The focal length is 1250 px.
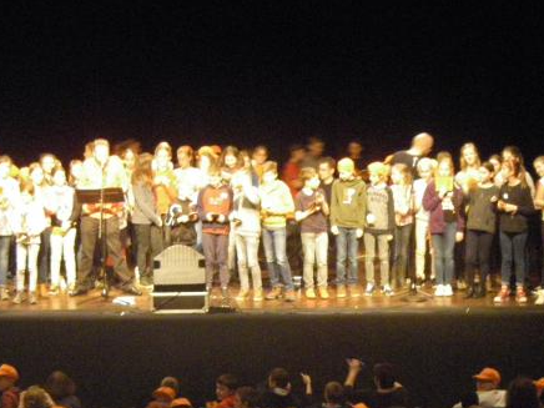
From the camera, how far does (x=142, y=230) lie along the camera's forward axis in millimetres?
15578

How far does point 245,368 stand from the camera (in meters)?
14.2

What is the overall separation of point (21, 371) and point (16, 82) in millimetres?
6705

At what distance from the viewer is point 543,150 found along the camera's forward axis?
18695mm

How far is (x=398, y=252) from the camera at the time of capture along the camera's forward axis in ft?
50.8

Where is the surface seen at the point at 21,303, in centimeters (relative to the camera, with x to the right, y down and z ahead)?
(-303, 121, 1504)

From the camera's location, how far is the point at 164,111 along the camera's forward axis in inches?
778

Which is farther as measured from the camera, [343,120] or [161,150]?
[343,120]

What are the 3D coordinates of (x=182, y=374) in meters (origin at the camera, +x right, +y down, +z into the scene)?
(-1.02, 1.95, 14.22)

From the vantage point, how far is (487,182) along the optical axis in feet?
47.9

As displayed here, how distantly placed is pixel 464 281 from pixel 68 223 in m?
5.10

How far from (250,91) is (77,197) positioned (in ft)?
16.3

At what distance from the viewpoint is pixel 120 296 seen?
608 inches

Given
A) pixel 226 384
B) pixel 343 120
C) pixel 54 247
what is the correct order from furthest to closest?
pixel 343 120 → pixel 54 247 → pixel 226 384

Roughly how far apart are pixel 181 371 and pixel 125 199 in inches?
102

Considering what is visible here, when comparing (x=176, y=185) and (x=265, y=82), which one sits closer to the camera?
(x=176, y=185)

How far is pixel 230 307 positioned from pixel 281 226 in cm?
132

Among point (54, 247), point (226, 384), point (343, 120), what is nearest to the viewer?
point (226, 384)

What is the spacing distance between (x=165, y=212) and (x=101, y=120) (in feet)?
15.2

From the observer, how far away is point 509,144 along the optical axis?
1904 cm

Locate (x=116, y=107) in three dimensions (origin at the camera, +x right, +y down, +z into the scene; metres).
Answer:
(-2.45, -1.51, 19.76)

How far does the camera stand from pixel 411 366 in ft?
46.4

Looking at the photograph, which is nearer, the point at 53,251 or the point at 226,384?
the point at 226,384
